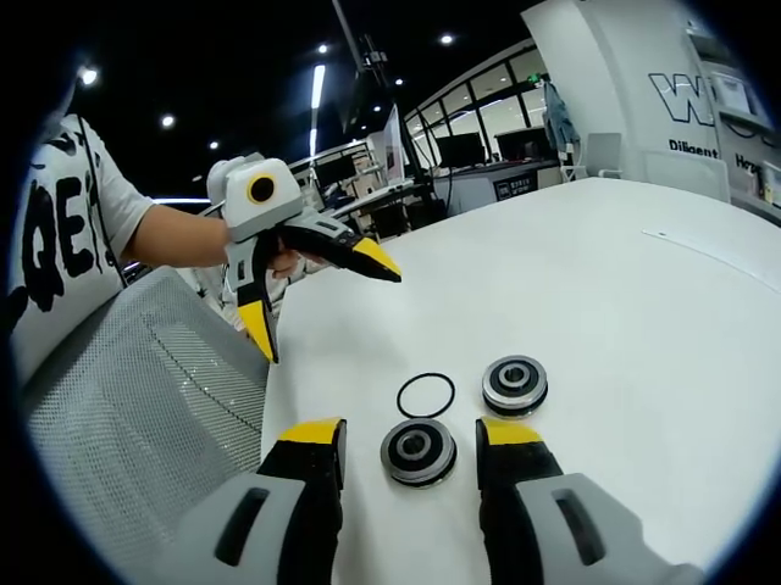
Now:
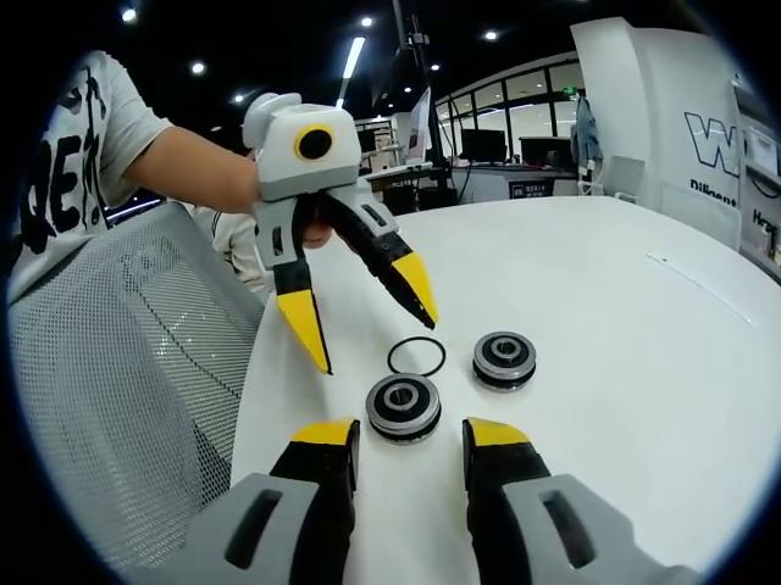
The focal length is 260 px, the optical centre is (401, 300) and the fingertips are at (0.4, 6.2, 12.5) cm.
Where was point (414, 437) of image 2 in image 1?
[430, 482]
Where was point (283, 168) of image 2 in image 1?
[243, 214]
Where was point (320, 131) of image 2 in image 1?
[263, 178]
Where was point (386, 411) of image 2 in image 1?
[401, 461]
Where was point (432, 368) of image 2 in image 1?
[443, 406]
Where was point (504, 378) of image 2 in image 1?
[517, 407]
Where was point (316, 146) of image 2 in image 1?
[264, 191]
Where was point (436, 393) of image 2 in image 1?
[448, 434]
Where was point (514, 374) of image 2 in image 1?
[526, 402]
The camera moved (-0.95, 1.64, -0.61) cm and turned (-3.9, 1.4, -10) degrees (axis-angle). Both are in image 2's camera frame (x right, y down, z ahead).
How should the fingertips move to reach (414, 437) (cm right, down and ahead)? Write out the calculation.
Same point in image 1: (430, 482)
Lens distortion: too large to triangulate
Depth ≈ 12.8 cm
Right of the camera ≈ 0.7 cm
Down from the camera ≈ 7.5 cm
From the fingertips = (right, down, depth) - fingertips = (0.7, 7.5, 12.8) - (0.4, 6.2, 12.5) = (0.3, 1.3, 0.3) cm
Would the fingertips close on that exact spot? maybe
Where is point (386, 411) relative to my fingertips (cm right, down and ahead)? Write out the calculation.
Same point in image 1: (401, 461)
Lens distortion: too large to triangulate
Depth ≈ 13.3 cm
Right of the camera ≈ -0.8 cm
Down from the camera ≈ 6.1 cm
From the fingertips = (right, down, depth) - fingertips = (-0.8, 6.1, 13.3) - (0.4, 6.2, 12.5) = (-1.2, -0.1, 0.8) cm
Would the fingertips close on that exact spot? maybe
